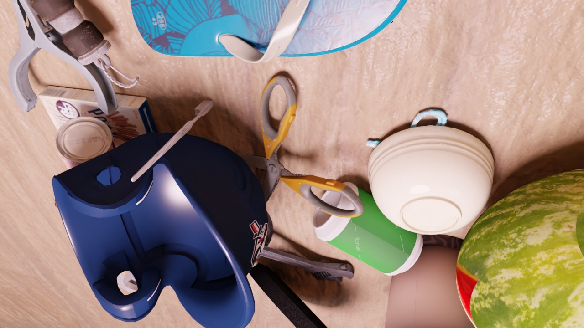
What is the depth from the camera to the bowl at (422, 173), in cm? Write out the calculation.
Opposite edges: (367, 175), (493, 175)
Actual size parallel to the image plane ≈ 15.1 cm
Size in pixels = 493 - 367 = 126 px
Focal length ≈ 420 px
Distance = focal length · actual size / size in pixels = 420 · 15.1 / 126 = 50.3 cm
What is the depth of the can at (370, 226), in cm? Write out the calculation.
Opposite edges: (320, 199), (420, 253)
Actual size parallel to the image plane ≈ 15.8 cm
Size in pixels = √((420 - 320)² + (253 - 199)²) = 114 px
Distance = focal length · actual size / size in pixels = 420 · 15.8 / 114 = 58.2 cm
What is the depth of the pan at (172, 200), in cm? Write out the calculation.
Opposite edges: (53, 197), (259, 254)
Actual size parallel to the image plane ≈ 34.9 cm
Size in pixels = √((259 - 53)² + (254 - 197)²) = 214 px
Distance = focal length · actual size / size in pixels = 420 · 34.9 / 214 = 68.5 cm
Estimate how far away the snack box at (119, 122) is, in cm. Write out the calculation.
Opposite edges: (45, 109), (155, 123)
Actual size parallel to the image plane ≈ 15.4 cm
Size in pixels = √((155 - 45)² + (123 - 109)²) = 111 px
Distance = focal length · actual size / size in pixels = 420 · 15.4 / 111 = 58.3 cm
